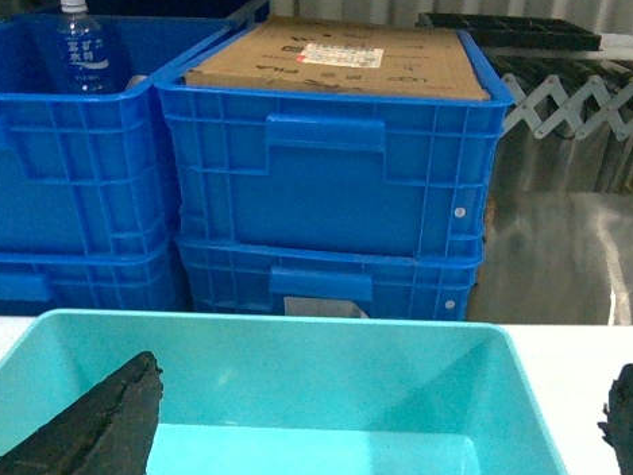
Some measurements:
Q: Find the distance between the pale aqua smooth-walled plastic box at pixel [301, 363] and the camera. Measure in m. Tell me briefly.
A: The camera is 0.375 m from the pale aqua smooth-walled plastic box at pixel [301, 363].
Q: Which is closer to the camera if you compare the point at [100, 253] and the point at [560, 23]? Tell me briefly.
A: Closer: the point at [100, 253]
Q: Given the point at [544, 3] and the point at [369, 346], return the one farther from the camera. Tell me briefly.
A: The point at [544, 3] is deeper.
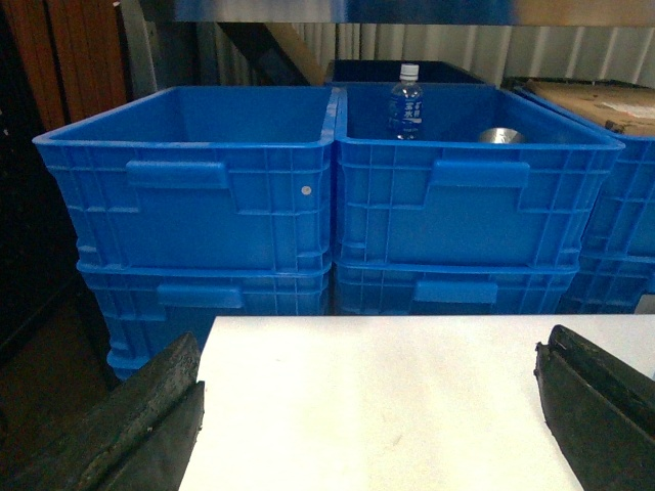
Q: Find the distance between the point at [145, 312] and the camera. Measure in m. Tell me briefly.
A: The camera is 0.525 m from the point at [145, 312].
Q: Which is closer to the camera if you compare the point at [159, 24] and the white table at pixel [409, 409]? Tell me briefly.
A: Closer: the white table at pixel [409, 409]
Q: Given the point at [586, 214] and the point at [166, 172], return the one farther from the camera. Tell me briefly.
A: The point at [586, 214] is deeper.
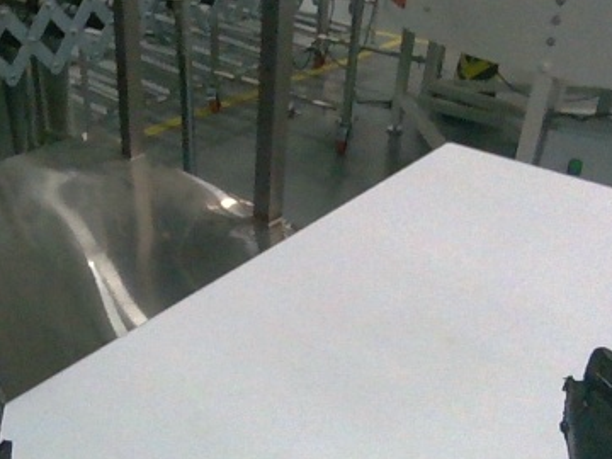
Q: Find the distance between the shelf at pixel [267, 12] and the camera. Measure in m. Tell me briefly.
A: The camera is 1.037 m from the shelf at pixel [267, 12].
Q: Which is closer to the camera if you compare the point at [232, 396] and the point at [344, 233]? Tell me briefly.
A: Closer: the point at [232, 396]
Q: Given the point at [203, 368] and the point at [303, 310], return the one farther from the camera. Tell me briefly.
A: The point at [303, 310] is deeper.
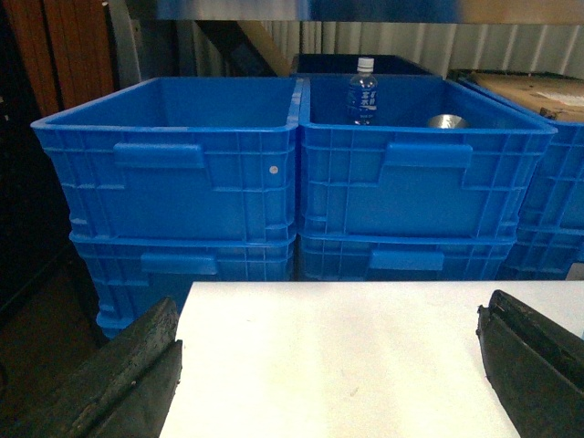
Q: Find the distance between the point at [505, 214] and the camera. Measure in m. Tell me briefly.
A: The camera is 0.497 m from the point at [505, 214].
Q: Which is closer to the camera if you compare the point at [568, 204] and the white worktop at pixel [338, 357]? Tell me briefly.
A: Closer: the white worktop at pixel [338, 357]
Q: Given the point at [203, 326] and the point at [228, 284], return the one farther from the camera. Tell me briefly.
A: The point at [228, 284] is deeper.
